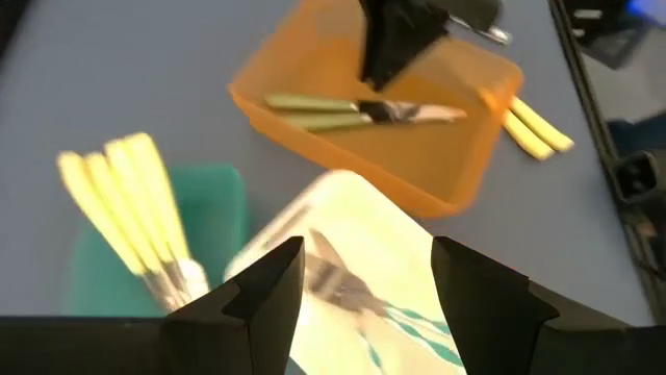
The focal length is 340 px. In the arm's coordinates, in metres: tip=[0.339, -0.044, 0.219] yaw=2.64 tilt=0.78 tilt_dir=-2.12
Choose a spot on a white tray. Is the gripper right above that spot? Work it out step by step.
White tray: at (386, 235)
Where the gripper would land: (339, 310)
Offset right in the picture ≈ 0.040 m
Offset up in the picture ≈ 0.060 m
Picture right, in the arm's axes = (cos(yaw), sin(yaw)) = (cos(2.64), sin(2.64)) = (-0.877, 0.481)
Picture up, in the arm's axes = (-sin(yaw), cos(yaw)) = (-0.481, -0.877)
Move = offset right × picture right + offset up × picture up = 0.040 × (-0.877, 0.481) + 0.060 × (-0.481, -0.877) = (-0.064, -0.033) m
Goal = tip + move = (0.339, -0.044) + (-0.064, -0.033) = (0.275, -0.077) m
Distance to move = √((-0.064)² + (-0.033)²) = 0.072 m
Lined up (within 0.02 m)? 0.072 ≥ 0.02, so no
